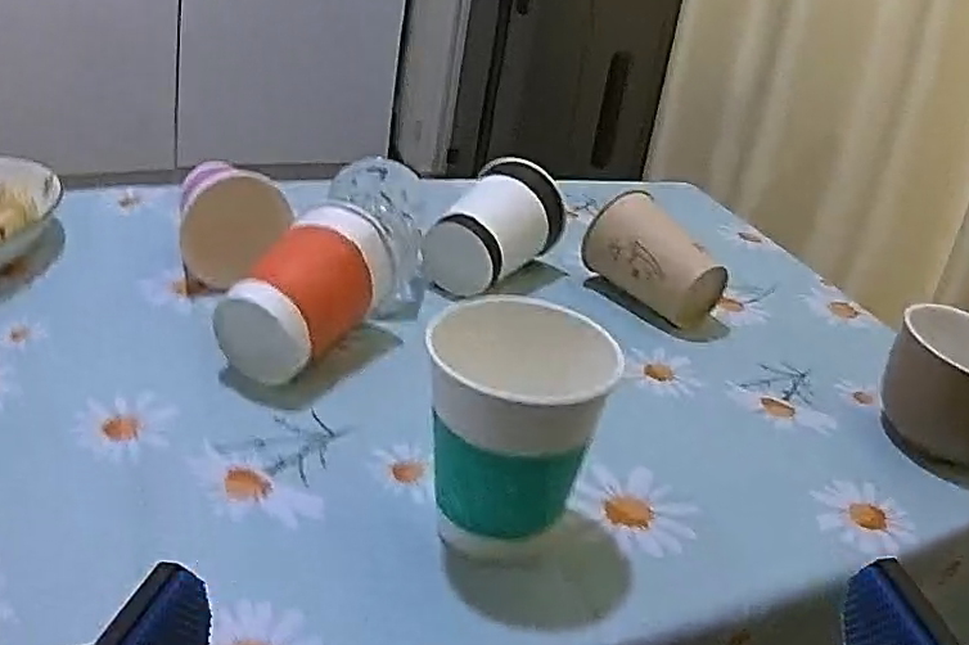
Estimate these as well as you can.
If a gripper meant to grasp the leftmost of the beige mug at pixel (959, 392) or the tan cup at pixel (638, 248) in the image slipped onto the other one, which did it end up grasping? The beige mug
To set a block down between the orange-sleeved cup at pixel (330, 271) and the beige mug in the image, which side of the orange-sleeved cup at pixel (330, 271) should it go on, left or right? Right
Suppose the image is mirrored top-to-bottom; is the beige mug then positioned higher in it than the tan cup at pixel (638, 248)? Yes
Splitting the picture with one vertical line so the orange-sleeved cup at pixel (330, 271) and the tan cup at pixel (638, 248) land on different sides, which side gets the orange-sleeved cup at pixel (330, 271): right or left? Left
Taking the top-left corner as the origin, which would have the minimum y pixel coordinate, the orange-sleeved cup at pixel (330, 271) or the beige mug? The orange-sleeved cup
